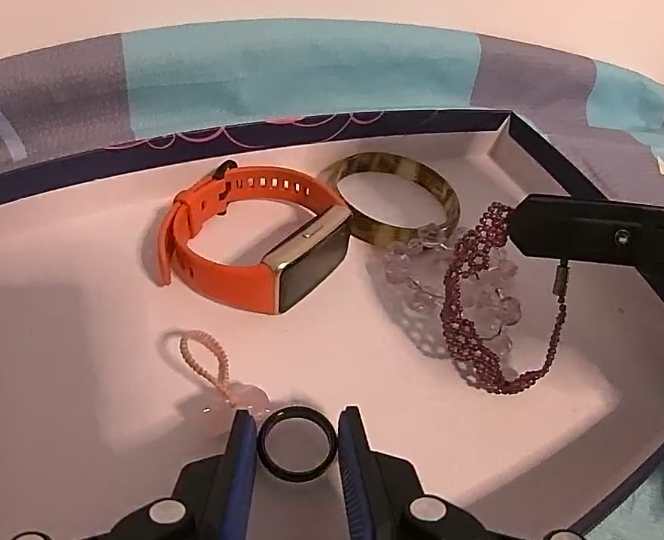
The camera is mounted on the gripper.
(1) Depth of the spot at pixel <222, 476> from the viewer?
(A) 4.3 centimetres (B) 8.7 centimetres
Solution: B
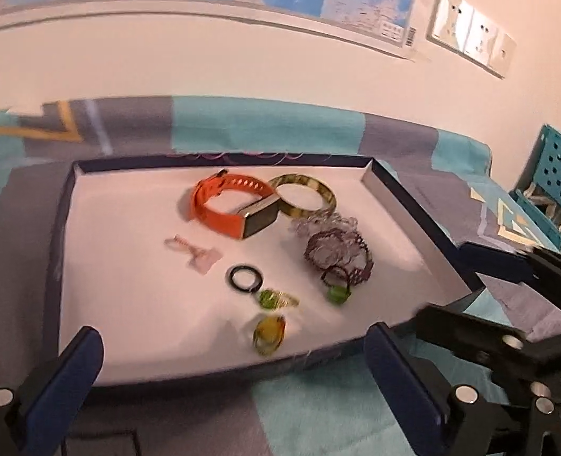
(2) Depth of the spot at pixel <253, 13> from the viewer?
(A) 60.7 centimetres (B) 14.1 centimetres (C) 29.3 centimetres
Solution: C
